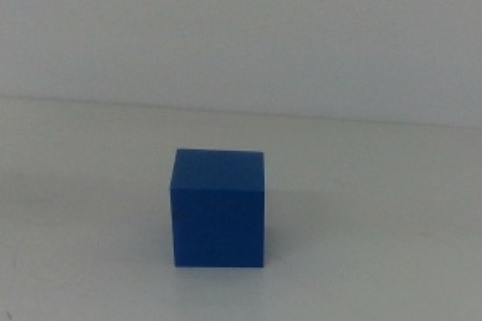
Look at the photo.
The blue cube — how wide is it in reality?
2.0 in
